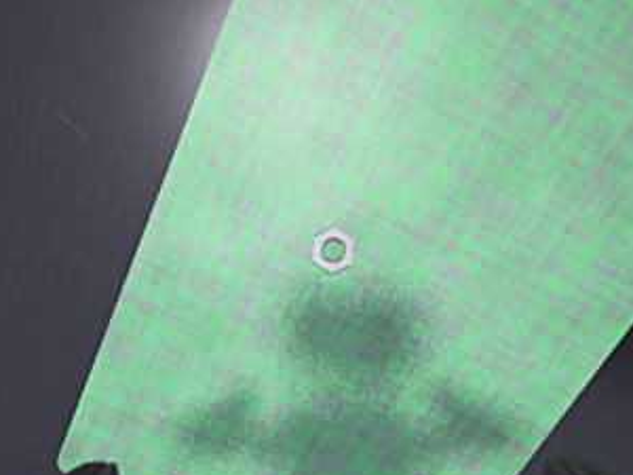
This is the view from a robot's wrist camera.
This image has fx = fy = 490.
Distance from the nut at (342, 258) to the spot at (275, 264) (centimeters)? 4.7
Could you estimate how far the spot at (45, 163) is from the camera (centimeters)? 32.5
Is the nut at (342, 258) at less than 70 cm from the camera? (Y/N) Y.
